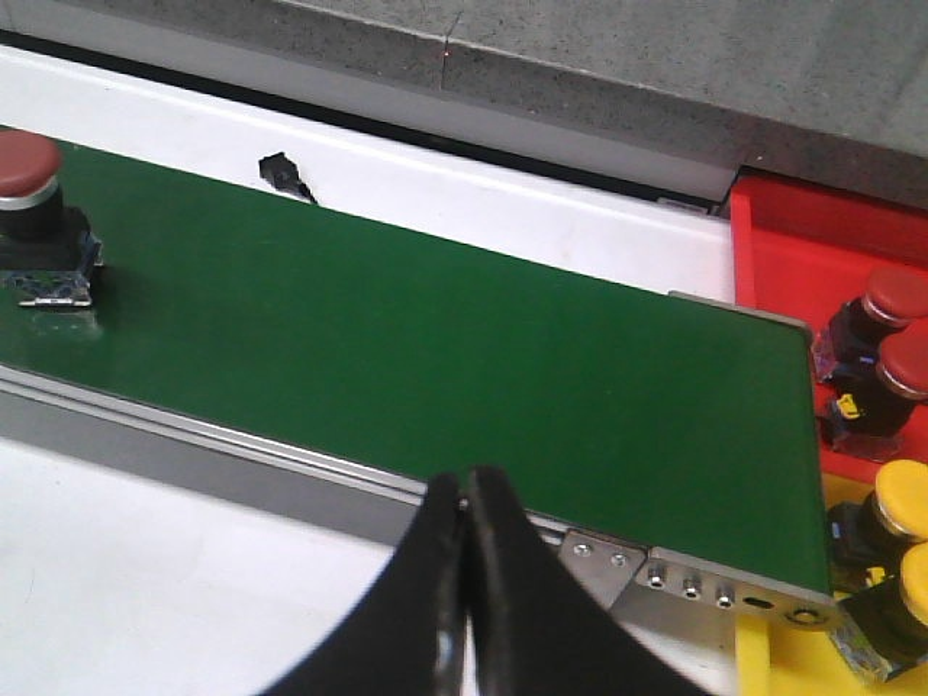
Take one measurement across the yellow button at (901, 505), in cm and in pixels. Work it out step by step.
Physical span ≈ 3.2 cm
Endpoints: (901, 460), (901, 531)
Apparent span = 531 - 460 = 71 px
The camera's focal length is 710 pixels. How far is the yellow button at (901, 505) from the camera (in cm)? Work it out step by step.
Distance = focal length * physical span / apparent span = 710 * 3.2 / 71 = 32.0 cm
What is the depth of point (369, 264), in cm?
37.3
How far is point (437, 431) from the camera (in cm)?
31.3
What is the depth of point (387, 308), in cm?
35.5
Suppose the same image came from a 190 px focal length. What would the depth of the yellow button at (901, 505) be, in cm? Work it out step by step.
Distance = focal length * physical span / apparent span = 190 * 3.2 / 71 = 8.6 cm
